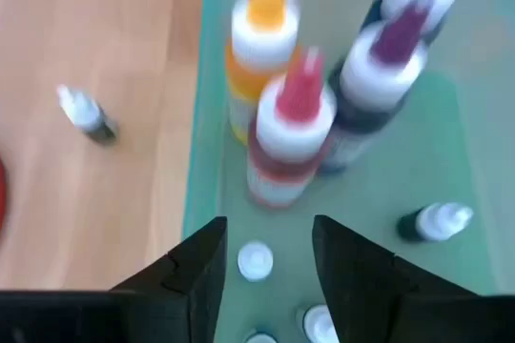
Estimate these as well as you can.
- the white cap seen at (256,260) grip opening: 1.7 centimeters
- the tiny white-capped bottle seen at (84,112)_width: 1.8 centimeters
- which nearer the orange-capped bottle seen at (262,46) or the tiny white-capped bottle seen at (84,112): the orange-capped bottle
